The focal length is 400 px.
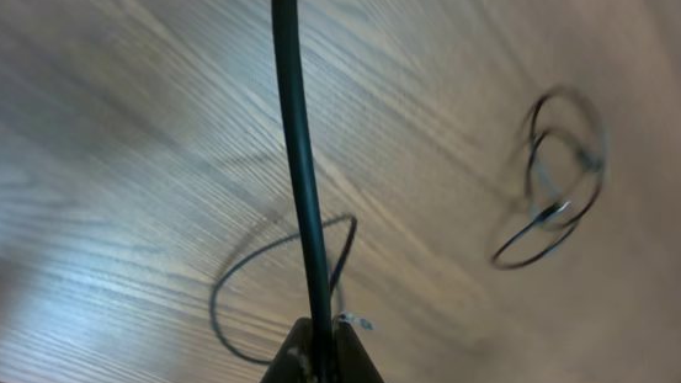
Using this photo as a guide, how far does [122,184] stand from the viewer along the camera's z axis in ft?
1.085

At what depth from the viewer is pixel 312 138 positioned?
37.7 cm

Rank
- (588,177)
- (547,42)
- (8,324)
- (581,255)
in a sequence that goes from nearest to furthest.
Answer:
(8,324)
(547,42)
(588,177)
(581,255)

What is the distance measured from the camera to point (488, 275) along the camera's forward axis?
0.521 metres

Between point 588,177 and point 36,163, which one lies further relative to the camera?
point 588,177

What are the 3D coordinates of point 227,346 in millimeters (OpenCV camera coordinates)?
(-121, 166, 419)

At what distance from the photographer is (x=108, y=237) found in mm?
340

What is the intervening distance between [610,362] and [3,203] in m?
0.883

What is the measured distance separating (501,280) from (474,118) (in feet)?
0.753

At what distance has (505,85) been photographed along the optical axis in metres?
0.434

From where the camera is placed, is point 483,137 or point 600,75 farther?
point 600,75

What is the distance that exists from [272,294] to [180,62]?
242mm

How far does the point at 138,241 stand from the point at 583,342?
2.218 ft

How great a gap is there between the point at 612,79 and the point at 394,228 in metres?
0.318

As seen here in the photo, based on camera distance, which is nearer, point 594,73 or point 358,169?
point 358,169

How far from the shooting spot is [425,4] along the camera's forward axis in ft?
1.225

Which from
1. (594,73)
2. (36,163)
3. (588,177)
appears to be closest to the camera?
(36,163)

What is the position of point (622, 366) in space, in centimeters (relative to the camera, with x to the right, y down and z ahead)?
(50.2, 31.2, 71.7)

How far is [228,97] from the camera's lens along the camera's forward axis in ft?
1.110

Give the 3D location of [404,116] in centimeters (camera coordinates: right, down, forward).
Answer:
(6.3, -7.5, 40.3)

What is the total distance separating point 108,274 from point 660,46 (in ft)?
2.163

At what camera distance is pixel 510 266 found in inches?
20.87

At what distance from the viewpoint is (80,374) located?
37.2 centimetres
